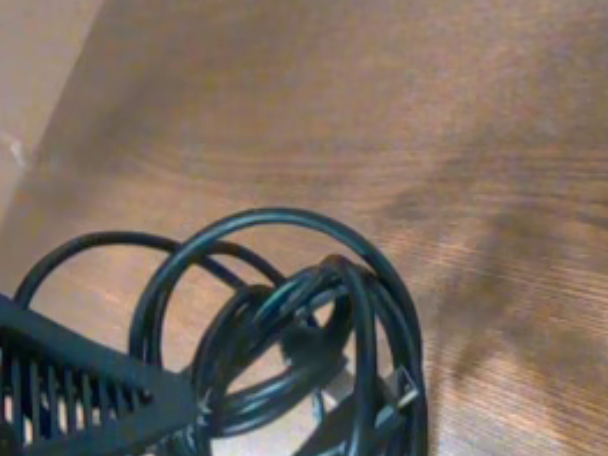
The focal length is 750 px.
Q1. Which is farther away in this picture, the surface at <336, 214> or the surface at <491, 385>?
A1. surface at <336, 214>

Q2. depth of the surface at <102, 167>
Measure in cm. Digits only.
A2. 73.1

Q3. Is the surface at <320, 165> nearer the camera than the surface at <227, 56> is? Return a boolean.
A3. True

